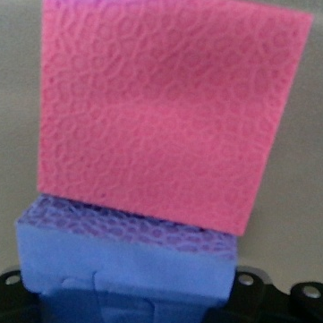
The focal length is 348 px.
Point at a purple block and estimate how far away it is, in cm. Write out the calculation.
Pixel: (127, 269)
Edges: (20, 259), (224, 304)
Size in pixels = √((224 - 20)² + (304 - 259)²) = 209 px
Actual size ≈ 5.8 cm
Depth = focal length × actual size / size in pixels = 348 × 5.8 / 209 = 9.7 cm
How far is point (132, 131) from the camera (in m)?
0.085
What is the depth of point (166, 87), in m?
0.081
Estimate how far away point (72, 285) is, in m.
0.097
